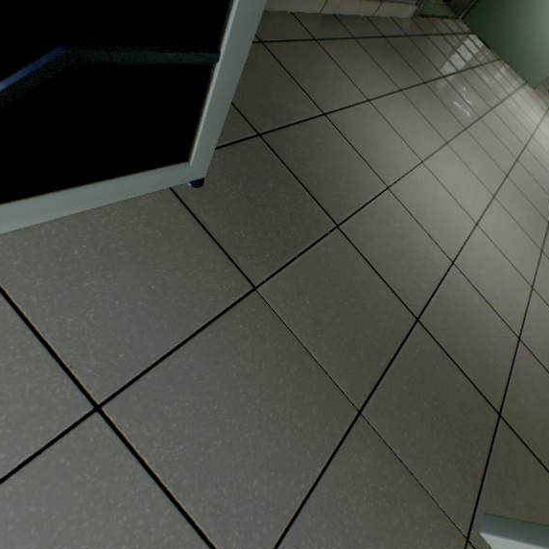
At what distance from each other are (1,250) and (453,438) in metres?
1.43

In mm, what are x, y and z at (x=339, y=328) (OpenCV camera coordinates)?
(222, 187, 1033)

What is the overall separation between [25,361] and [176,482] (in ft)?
1.33

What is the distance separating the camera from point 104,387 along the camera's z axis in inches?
27.0

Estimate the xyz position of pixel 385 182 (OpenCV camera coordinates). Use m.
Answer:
(0.57, -0.47, 1.57)

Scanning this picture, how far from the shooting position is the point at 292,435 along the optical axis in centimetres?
81

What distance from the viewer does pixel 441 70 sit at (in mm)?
2861

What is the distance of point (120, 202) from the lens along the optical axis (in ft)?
2.96

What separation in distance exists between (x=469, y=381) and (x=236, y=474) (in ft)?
3.28

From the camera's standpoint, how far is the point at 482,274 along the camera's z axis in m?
1.60

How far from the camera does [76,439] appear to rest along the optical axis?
0.63m

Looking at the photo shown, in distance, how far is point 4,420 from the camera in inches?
23.5

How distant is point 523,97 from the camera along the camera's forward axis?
3.99 metres

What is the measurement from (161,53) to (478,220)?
1.93m

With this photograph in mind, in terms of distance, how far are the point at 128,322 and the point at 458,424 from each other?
115 cm

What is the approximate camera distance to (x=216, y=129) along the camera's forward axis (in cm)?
88

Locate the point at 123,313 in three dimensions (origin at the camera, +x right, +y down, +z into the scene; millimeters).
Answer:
(-372, 98, 772)

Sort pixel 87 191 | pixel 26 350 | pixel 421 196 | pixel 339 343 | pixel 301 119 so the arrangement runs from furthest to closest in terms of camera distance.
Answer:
pixel 421 196 > pixel 301 119 > pixel 339 343 > pixel 87 191 > pixel 26 350

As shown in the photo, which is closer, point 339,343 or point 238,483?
point 238,483

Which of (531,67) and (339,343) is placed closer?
(339,343)

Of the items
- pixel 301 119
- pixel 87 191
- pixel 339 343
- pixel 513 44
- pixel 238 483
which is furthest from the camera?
pixel 513 44

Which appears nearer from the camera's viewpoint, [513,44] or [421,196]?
[421,196]

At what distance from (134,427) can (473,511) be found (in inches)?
42.2
